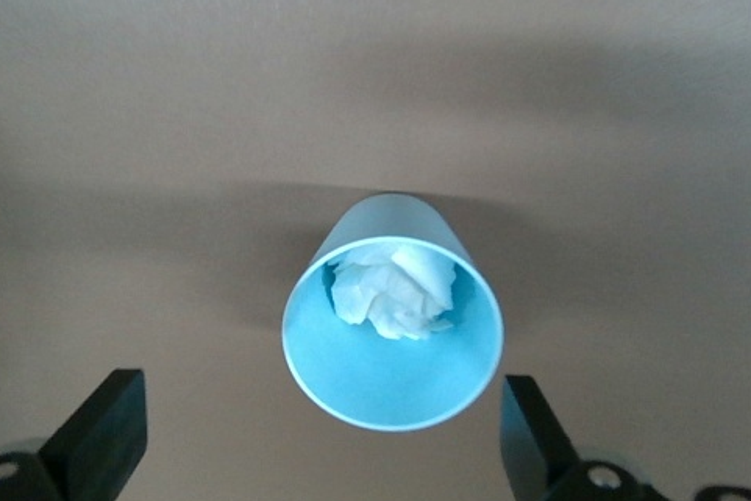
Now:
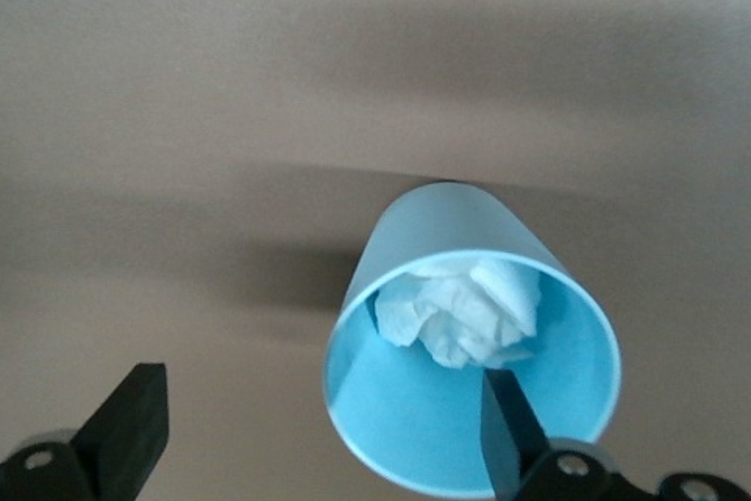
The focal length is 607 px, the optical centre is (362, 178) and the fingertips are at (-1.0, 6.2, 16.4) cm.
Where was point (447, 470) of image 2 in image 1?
[384, 412]
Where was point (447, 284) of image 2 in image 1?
[382, 270]
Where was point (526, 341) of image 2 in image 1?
[446, 313]
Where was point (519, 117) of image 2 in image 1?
[447, 138]
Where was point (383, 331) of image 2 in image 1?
[338, 312]
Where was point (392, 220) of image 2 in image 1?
[342, 222]
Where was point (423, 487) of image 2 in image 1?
[365, 424]
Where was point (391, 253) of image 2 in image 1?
[332, 244]
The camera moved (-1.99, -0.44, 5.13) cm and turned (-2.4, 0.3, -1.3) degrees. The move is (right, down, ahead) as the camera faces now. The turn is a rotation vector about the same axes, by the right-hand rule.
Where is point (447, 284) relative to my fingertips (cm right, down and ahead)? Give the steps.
Same point in image 1: (382, 270)
Lens distortion: small
Without the rotation = (382, 270) rotated by (2.4, -0.3, 1.3) degrees = (377, 245)
Parallax in x = 377 - 447 = -70 px
Pixels from centre = 377 - 362 = 15 px
Depth = (focal length * move right - pixels from centre * move ahead) / parallax = (607 * (-1.99) - 15 * 5.13) / (-70) = (-1207.93 - 76.95) / (-70) = -1284.88 / (-70) = 18.4 cm
Right of the camera = (x - centre x) * depth / focal length = (447 - 362) * 18.4 / 607 = 2.6 cm
Down from the camera = (y - centre y) * depth / focal length = (284 - 178) * 18.4 / 607 = 3.2 cm
From the fingertips = (right, down, depth) - fingertips = (2.6, 3.2, 18.4) - (-1.0, 6.2, 16.4) = (3.6, -3.0, 2.0) cm
Between the fingers? no
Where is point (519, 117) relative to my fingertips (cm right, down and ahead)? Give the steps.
Same point in image 1: (447, 138)
Lens distortion: small
Without the rotation = (447, 138) rotated by (2.4, -0.3, 1.3) degrees = (445, 114)
Parallax in x = 445 - 519 = -74 px
Pixels from centre = 445 - 362 = 83 px
Depth = (focal length * move right - pixels from centre * move ahead) / parallax = (607 * (-1.99) - 83 * 5.13) / (-74) = (-1207.93 - 425.79) / (-74) = -1633.72 / (-74) = 22.1 cm
Right of the camera = (x - centre x) * depth / focal length = (519 - 362) * 22.1 / 607 = 5.7 cm
Down from the camera = (y - centre y) * depth / focal length = (117 - 178) * 22.1 / 607 = -2.2 cm
From the fingertips = (right, down, depth) - fingertips = (5.7, -2.2, 22.1) - (-1.0, 6.2, 16.4) = (6.7, -8.4, 5.7) cm
Between the fingers? no
